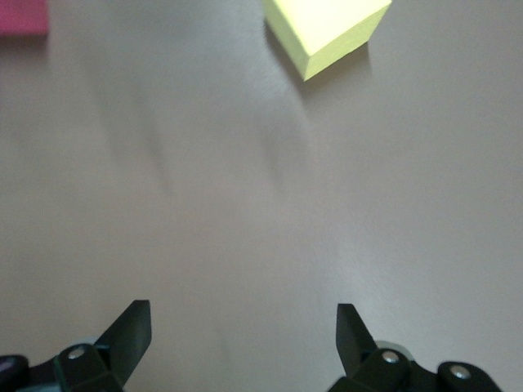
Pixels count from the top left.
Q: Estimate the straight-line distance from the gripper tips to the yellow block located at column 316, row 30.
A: 18.0 centimetres
